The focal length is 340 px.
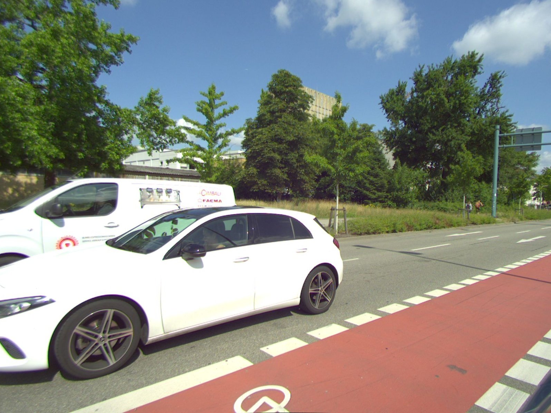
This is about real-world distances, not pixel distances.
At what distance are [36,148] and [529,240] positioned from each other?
68.6 ft

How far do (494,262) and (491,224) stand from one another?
18.4m

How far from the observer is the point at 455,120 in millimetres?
36780

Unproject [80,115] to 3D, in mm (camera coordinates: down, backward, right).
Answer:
(-4049, -16137, -9020)

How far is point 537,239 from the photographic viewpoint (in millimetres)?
14903

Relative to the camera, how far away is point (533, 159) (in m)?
49.5

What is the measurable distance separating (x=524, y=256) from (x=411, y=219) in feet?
26.5

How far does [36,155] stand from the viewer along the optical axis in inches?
549

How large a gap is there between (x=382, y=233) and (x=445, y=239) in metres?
2.71

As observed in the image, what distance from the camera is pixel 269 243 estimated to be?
4.18 metres

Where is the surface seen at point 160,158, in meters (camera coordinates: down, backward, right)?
(-7.83, -58.68, -19.35)

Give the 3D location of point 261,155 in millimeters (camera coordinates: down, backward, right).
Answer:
(-4221, -29529, -1189)

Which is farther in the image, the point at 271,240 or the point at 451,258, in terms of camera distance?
the point at 451,258

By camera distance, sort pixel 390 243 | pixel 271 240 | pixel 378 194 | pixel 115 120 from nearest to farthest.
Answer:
pixel 271 240
pixel 390 243
pixel 115 120
pixel 378 194

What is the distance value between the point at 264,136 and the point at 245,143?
2947mm

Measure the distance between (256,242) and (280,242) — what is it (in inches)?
13.8

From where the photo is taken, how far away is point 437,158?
4029 centimetres

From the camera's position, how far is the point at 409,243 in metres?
12.9

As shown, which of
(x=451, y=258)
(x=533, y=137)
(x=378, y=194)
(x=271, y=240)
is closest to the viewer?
(x=271, y=240)

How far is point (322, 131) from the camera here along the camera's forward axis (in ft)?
47.6

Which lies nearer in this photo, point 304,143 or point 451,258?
point 451,258

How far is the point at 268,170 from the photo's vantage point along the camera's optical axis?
85.3 feet

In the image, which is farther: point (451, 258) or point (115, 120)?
point (115, 120)
